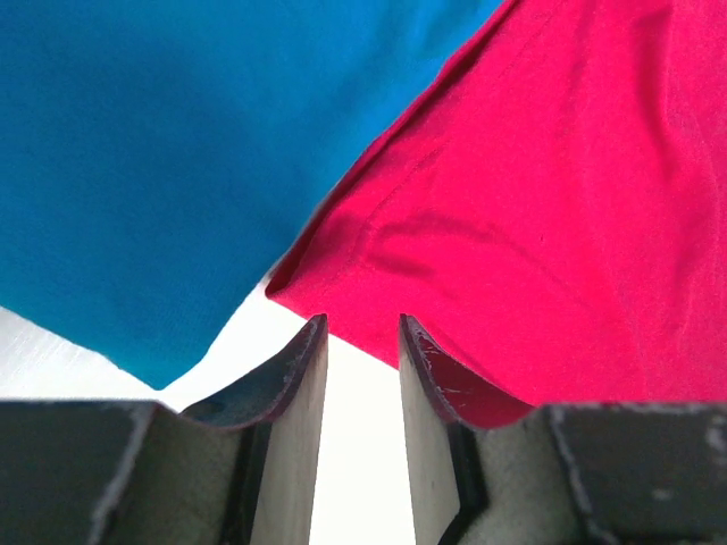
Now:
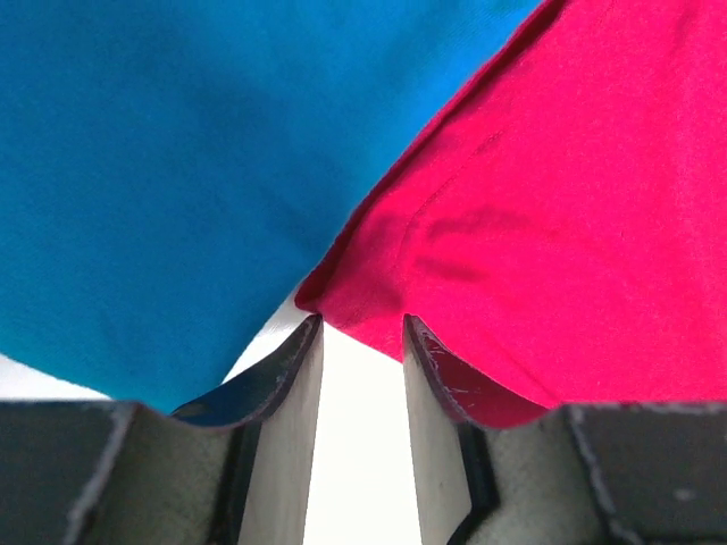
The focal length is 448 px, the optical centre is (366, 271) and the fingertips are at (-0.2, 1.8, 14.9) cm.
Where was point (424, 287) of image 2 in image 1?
[376, 280]
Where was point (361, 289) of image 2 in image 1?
[321, 280]
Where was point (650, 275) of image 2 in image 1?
[567, 273]
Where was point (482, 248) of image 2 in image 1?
[424, 247]
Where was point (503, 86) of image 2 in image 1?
[436, 115]
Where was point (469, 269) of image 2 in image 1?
[415, 266]
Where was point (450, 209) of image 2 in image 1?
[397, 214]
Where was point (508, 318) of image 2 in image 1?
[450, 309]
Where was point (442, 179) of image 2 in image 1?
[389, 189]
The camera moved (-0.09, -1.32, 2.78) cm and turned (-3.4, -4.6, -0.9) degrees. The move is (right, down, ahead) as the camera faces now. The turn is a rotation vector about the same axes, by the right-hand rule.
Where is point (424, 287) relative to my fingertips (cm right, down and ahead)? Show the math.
Match in image 1: (376, 280)
Lens distortion: small
Without the rotation = (376, 280) rotated by (3.4, 4.6, 0.9) degrees = (412, 254)
Disparity in y = 254 − 287 = -33 px
Pixels from centre = 254 − 271 = -17 px
Depth = (focal length × move down − pixels from centre × move ahead) ÷ disparity = (448 × (-1.32) − (-17) × 2.78) ÷ (-33) = (-591.36 − (-47.26)) ÷ (-33) = -544.1 ÷ (-33) = 16.5 cm
Right of the camera = (x − centre x) × depth ÷ focal length = (424 − 366) × 16.5 ÷ 448 = 2.1 cm
Down from the camera = (y − centre y) × depth ÷ focal length = (287 − 271) × 16.5 ÷ 448 = 0.6 cm
Offset = (right, down, depth) − fingertips = (2.1, 0.6, 16.5) − (-0.2, 1.8, 14.9) = (2.3, -1.2, 1.6) cm
Would closing now pinch that exact spot? no
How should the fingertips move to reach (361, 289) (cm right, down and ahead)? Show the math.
Match in image 1: (321, 280)
Lens distortion: small
Without the rotation = (321, 280) rotated by (3.4, 4.6, 0.9) degrees = (357, 253)
Disparity in y = 253 − 289 = -36 px
Pixels from centre = 253 − 271 = -18 px
Depth = (focal length × move down − pixels from centre × move ahead) ÷ disparity = (448 × (-1.32) − (-18) × 2.78) ÷ (-36) = (-591.36 − (-50.04)) ÷ (-36) = -541.32 ÷ (-36) = 15.0 cm
Right of the camera = (x − centre x) × depth ÷ focal length = (361 − 366) × 15.0 ÷ 448 = -0.2 cm
Down from the camera = (y − centre y) × depth ÷ focal length = (289 − 271) × 15.0 ÷ 448 = 0.6 cm
Offset = (right, down, depth) − fingertips = (-0.2, 0.6, 15.0) − (-0.2, 1.8, 14.9) = (0.0, -1.2, 0.1) cm
Would closing now pinch that exact spot? maybe
